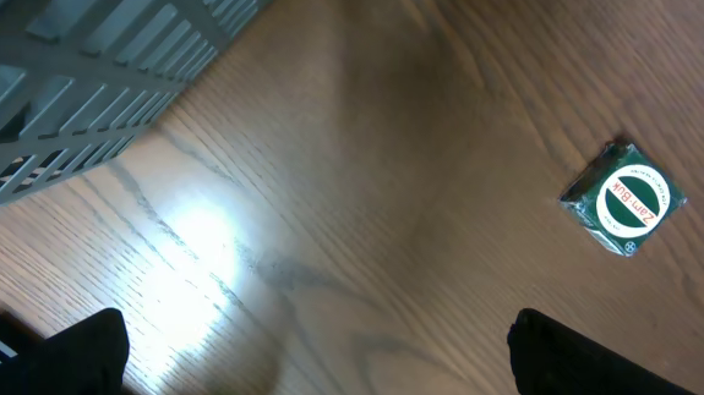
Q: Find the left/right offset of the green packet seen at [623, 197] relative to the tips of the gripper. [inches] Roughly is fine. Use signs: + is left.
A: -9
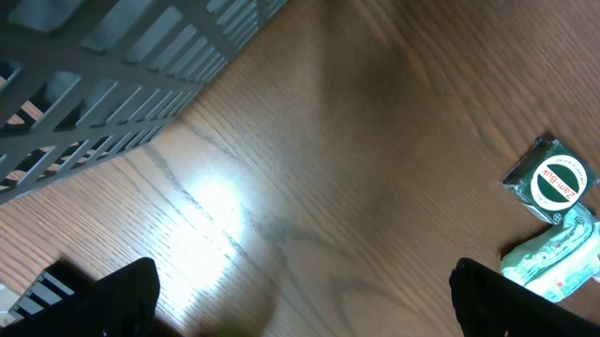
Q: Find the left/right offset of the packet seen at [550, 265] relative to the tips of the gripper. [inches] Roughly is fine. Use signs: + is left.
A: -10
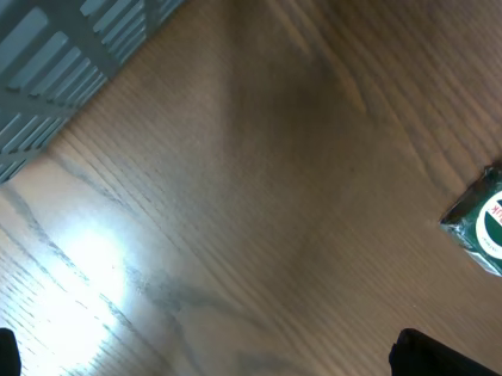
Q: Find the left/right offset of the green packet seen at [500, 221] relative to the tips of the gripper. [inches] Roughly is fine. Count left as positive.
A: -9
